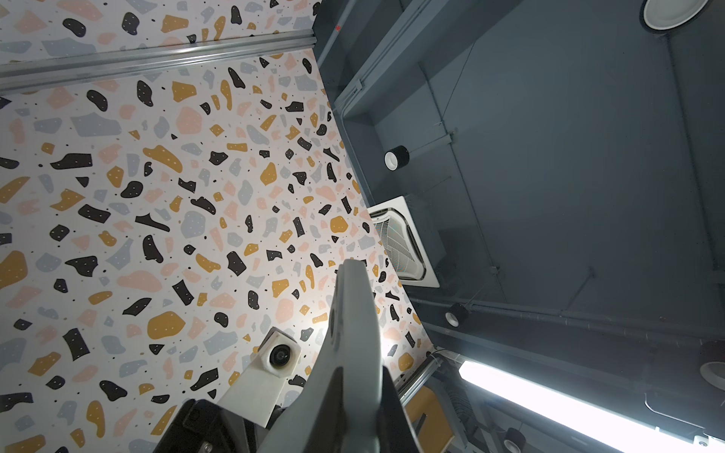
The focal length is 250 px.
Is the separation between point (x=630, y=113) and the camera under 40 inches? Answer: No.
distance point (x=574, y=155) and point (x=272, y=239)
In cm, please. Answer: About 230.5 centimetres.
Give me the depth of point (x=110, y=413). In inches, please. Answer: I'd say 19.8 inches.
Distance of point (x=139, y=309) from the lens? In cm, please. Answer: 54.2 centimetres or so.
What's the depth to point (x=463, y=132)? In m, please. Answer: Around 2.532 metres.
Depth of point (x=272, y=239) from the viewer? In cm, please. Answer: Point (x=272, y=239) sits about 70.8 centimetres away.
